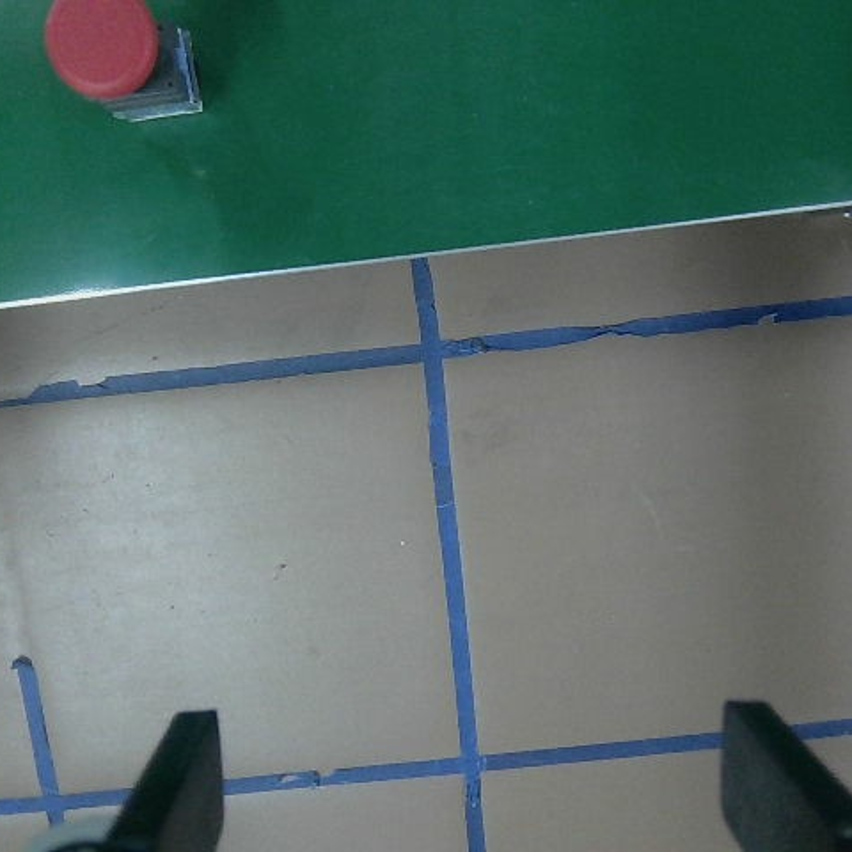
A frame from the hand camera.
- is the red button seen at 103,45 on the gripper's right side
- No
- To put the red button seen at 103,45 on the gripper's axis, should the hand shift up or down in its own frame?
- Up
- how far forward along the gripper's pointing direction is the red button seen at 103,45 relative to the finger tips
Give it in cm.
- 15.2 cm
